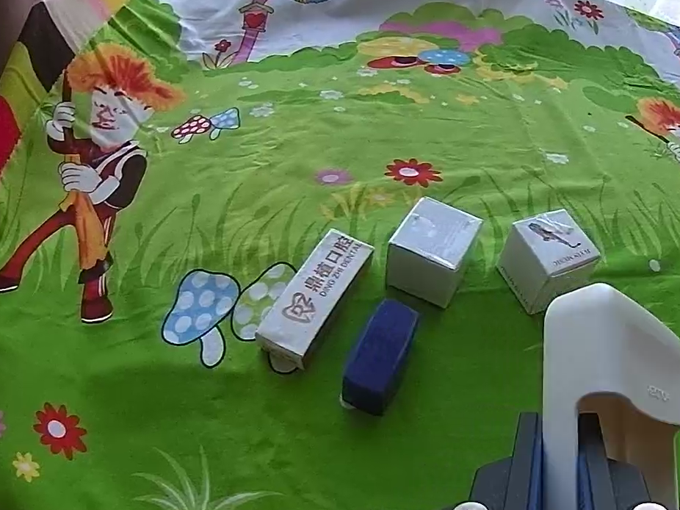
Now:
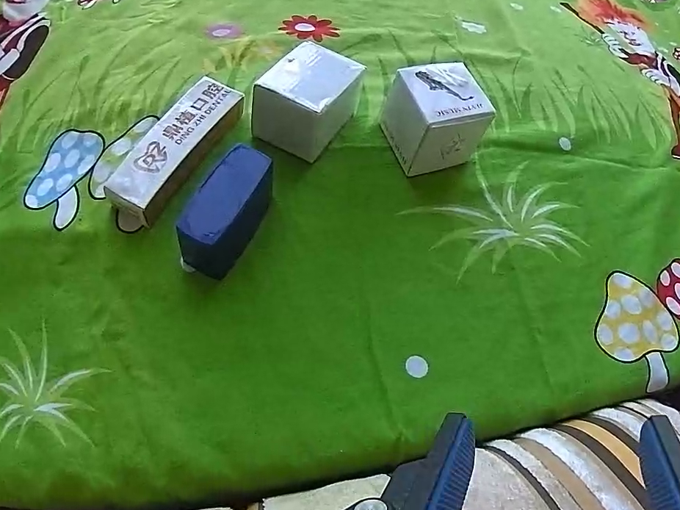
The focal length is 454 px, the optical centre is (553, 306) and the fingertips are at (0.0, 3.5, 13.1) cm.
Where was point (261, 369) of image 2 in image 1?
[428, 493]
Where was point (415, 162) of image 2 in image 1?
[535, 303]
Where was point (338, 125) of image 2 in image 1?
[462, 272]
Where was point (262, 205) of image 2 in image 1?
[411, 351]
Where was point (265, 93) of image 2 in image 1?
[401, 252]
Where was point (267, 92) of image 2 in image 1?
[403, 251]
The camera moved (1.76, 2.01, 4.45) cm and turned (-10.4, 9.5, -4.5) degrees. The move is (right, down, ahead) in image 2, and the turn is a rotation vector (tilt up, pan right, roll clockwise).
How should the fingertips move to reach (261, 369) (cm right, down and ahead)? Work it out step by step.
Match in image 1: (428, 493)
Lens distortion: too large to triangulate
Depth by eye ≈ 15.2 cm
Right of the camera ≈ -11.6 cm
Down from the camera ≈ 2.5 cm
Offset = (right, down, depth) - fingertips = (-11.6, 2.5, 15.2) - (0.0, 3.5, 13.1) = (-11.6, -1.0, 2.1) cm
If I closed now, would that point be between the fingertips? no
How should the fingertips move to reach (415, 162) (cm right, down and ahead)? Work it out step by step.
Match in image 1: (535, 303)
Lens distortion: too large to triangulate
Depth by eye ≈ 21.0 cm
Right of the camera ≈ -6.9 cm
Down from the camera ≈ -7.1 cm
Offset = (right, down, depth) - fingertips = (-6.9, -7.1, 21.0) - (0.0, 3.5, 13.1) = (-6.9, -10.6, 7.9) cm
If I closed now, would that point be between the fingertips? no
